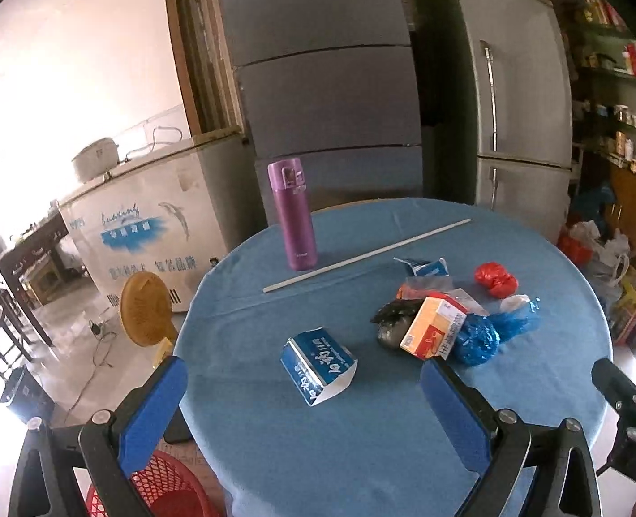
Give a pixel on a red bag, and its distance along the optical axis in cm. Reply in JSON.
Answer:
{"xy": [496, 279], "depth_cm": 41.7}

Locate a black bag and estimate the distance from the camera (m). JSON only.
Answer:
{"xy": [395, 319], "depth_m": 0.361}

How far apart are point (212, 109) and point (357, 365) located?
171.4cm

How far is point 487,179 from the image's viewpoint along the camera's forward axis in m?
0.87

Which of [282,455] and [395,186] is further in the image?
[395,186]

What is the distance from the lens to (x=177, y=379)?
0.09 meters

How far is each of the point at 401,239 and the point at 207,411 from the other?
535 mm

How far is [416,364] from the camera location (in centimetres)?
33.6

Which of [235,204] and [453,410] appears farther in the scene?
[235,204]

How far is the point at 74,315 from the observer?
5.257 ft

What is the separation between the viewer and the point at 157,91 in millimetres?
1327

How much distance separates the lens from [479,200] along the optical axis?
3.032 ft

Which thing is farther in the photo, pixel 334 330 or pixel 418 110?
pixel 418 110

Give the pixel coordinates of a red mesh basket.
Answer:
(165, 505)

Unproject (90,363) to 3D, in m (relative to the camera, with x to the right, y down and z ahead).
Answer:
(-1.369, 0.609, 1.144)

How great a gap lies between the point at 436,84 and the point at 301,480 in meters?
1.57

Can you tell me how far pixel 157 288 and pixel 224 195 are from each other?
51.4 cm

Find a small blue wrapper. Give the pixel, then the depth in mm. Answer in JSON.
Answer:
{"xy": [427, 268], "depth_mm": 490}

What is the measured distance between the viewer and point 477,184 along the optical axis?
2.953ft

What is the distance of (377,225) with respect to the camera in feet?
2.35

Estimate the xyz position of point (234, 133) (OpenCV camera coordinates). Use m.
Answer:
(-0.429, -0.662, 1.294)

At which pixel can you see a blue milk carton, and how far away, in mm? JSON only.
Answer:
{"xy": [318, 369], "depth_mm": 315}

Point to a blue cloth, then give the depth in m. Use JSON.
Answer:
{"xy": [348, 464], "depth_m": 0.233}
